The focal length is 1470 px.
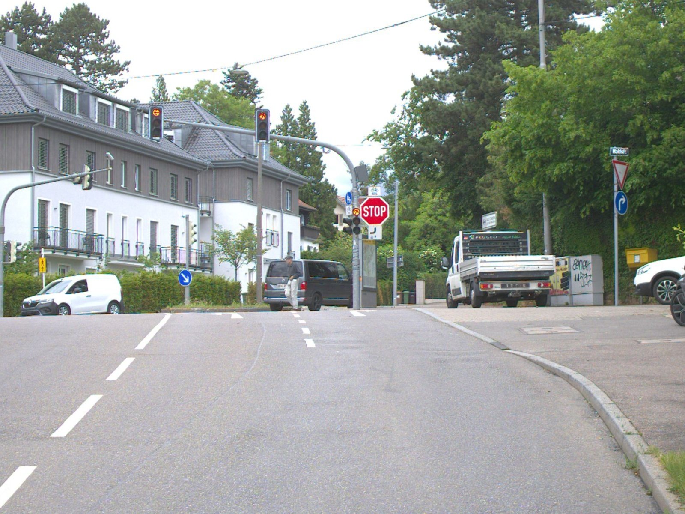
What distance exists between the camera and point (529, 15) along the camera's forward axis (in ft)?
177

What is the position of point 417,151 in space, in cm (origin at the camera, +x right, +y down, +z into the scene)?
(289, -404, 5676)

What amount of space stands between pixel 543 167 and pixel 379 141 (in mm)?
16849

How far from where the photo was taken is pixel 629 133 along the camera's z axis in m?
39.2

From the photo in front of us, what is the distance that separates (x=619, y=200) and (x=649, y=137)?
214cm

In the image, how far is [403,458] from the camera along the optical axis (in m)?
10.5

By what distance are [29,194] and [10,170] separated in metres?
1.61

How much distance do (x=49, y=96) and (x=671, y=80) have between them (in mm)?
42580

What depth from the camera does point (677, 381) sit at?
15184 mm

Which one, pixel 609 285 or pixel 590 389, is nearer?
pixel 590 389

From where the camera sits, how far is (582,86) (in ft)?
127

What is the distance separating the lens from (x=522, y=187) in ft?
151

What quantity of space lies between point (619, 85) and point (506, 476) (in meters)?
29.1

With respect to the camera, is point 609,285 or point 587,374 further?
point 609,285

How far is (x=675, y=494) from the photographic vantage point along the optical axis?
8.66 meters

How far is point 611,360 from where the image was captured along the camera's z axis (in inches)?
721

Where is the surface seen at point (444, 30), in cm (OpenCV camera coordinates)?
(378, -834, 5445)

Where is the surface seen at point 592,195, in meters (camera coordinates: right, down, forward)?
(6.89, -1.68, 40.48)

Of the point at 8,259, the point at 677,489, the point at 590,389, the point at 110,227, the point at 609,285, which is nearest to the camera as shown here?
the point at 677,489

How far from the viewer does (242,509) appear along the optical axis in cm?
853

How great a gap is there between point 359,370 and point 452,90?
37.2 meters

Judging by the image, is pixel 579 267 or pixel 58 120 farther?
pixel 58 120

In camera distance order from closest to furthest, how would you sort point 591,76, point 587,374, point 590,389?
point 590,389
point 587,374
point 591,76
